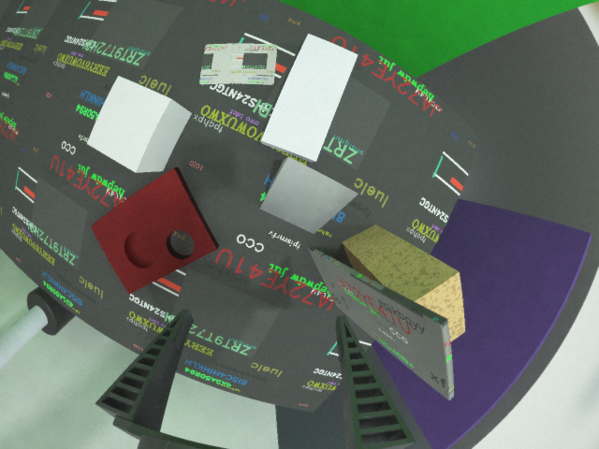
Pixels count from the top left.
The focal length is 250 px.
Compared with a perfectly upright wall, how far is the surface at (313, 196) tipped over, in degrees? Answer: 41°
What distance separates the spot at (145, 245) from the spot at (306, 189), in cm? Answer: 20.6 centimetres
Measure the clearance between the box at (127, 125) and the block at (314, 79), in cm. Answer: 8.9 centimetres
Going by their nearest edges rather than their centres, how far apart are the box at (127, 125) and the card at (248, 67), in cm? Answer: 3.5 centimetres
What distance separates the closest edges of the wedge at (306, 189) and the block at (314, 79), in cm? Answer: 0.9 centimetres
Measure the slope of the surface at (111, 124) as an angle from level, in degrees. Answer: 0°
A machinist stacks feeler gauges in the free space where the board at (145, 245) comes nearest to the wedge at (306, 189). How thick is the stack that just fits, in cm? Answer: 6.3 centimetres
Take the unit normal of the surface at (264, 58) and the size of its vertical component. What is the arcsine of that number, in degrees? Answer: 90°
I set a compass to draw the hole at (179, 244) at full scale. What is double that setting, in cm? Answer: 3.5 centimetres
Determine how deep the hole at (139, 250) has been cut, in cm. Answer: 0.9 centimetres
